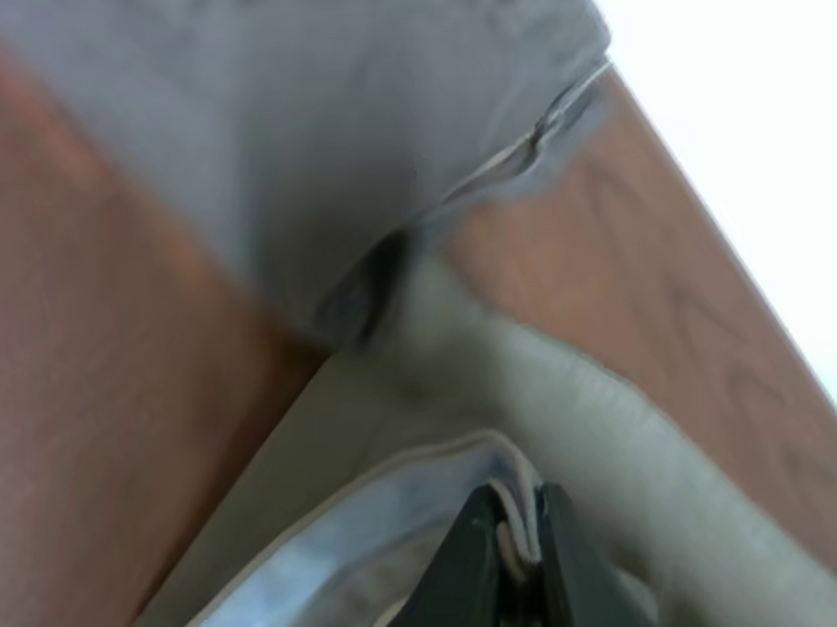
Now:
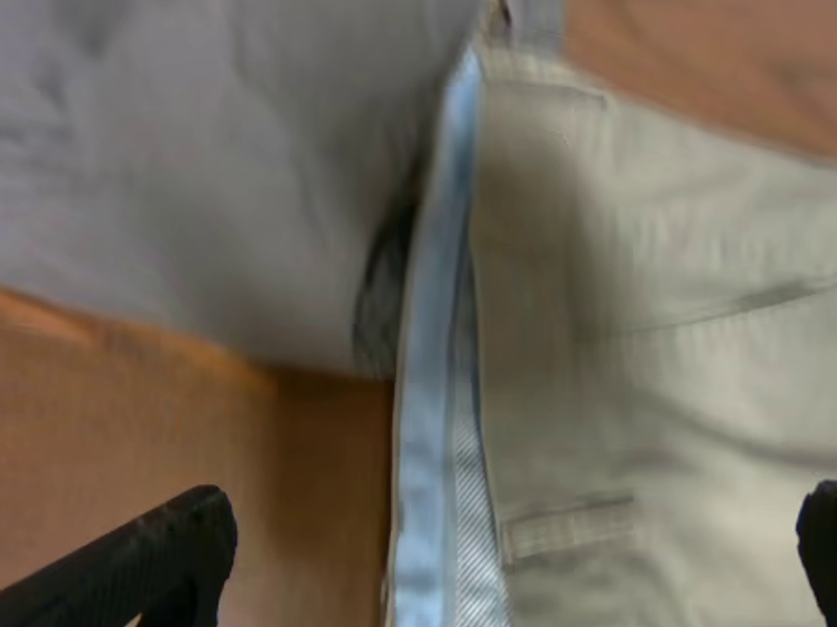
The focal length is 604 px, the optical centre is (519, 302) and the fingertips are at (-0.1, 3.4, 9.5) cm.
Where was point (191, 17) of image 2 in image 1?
[330, 24]
